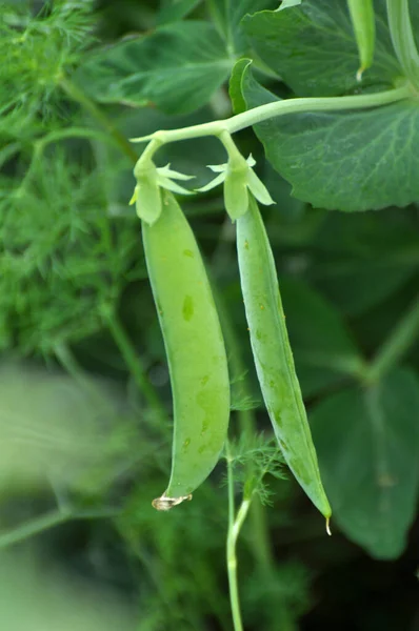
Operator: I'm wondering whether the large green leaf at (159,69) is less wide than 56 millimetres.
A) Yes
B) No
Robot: A) Yes
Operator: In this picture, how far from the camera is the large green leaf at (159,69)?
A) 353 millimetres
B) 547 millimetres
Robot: A) 353 millimetres
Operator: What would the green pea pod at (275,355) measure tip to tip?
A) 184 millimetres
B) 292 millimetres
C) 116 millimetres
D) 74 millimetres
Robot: D) 74 millimetres
